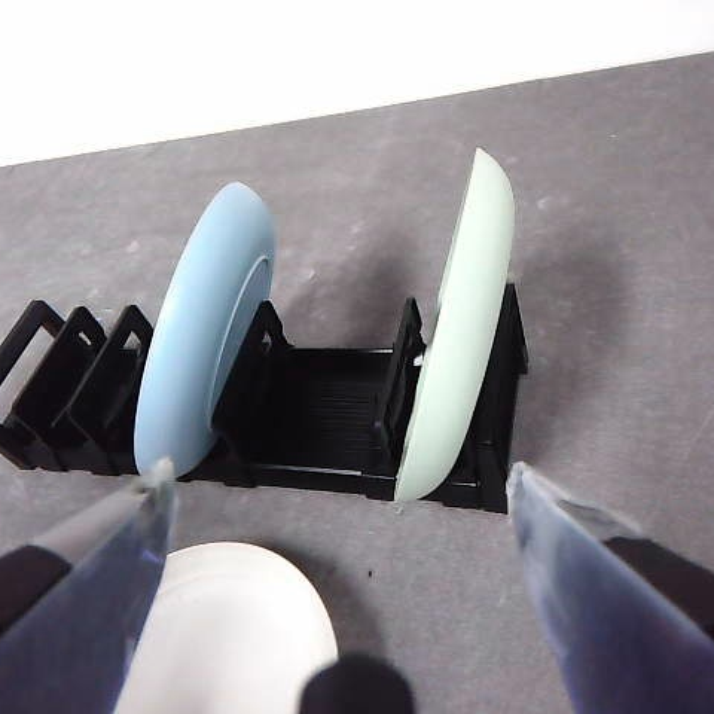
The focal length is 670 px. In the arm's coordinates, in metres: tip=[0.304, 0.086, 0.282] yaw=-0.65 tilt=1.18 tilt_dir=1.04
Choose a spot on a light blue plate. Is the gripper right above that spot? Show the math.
Light blue plate: at (201, 326)
Going straight down, the gripper lands: below the picture
Offset right in the picture ≈ -0.106 m
Offset up in the picture ≈ 0.186 m
Picture right, in the arm's axes = (cos(yaw), sin(yaw)) = (cos(-0.65), sin(-0.65)) = (0.796, -0.605)
Picture up, in the arm's axes = (-sin(yaw), cos(yaw)) = (0.605, 0.796)
Move = offset right × picture right + offset up × picture up = -0.106 × (0.796, -0.605) + 0.186 × (0.605, 0.796) = (0.028, 0.212) m
Target = tip + move = (0.304, 0.086) + (0.028, 0.212) = (0.332, 0.298) m
Length of the move = √(0.028² + 0.212²) = 0.214 m
Lined up (within 0.02 m)? 0.214 ≥ 0.02, so no
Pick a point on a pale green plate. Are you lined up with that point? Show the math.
Pale green plate: at (455, 329)
Going straight down, the gripper lands: below the picture
Offset right in the picture ≈ 0.025 m
Offset up in the picture ≈ 0.134 m
Picture right, in the arm's axes = (cos(yaw), sin(yaw)) = (cos(-0.65), sin(-0.65)) = (0.796, -0.605)
Picture up, in the arm's axes = (-sin(yaw), cos(yaw)) = (0.605, 0.796)
Move = offset right × picture right + offset up × picture up = 0.025 × (0.796, -0.605) + 0.134 × (0.605, 0.796) = (0.101, 0.092) m
Target = tip + move = (0.304, 0.086) + (0.101, 0.092) = (0.405, 0.178) m
Length of the move = √(0.101² + 0.092²) = 0.137 m
Lined up (within 0.02 m)? 0.137 ≥ 0.02, so no
